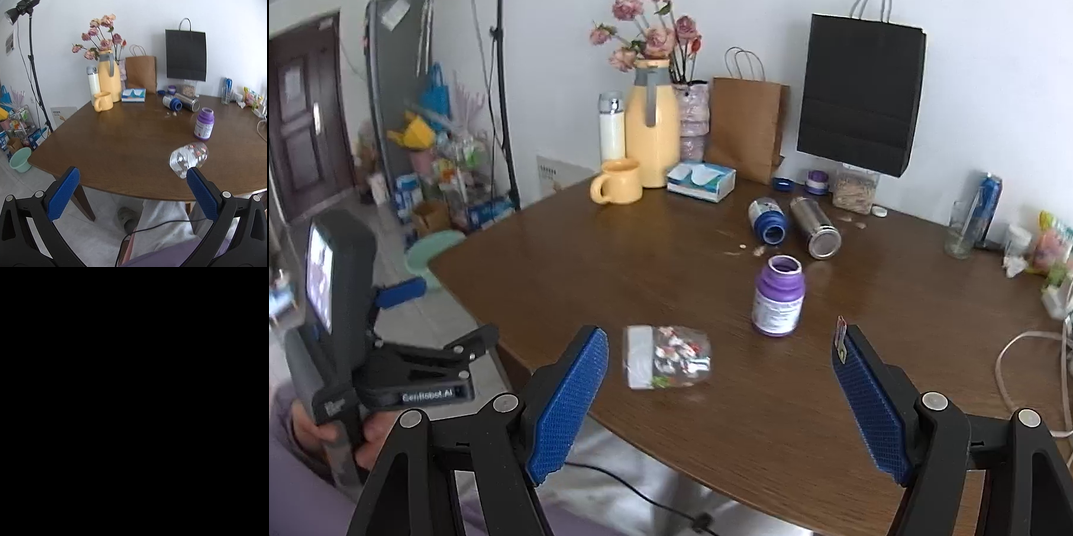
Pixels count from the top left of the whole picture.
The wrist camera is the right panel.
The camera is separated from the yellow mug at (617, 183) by 766 mm.
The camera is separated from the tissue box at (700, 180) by 790 mm.
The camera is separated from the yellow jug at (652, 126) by 790 mm.
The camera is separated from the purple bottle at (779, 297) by 436 mm.
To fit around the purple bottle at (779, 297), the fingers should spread 64 mm.
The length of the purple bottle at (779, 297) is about 111 mm.
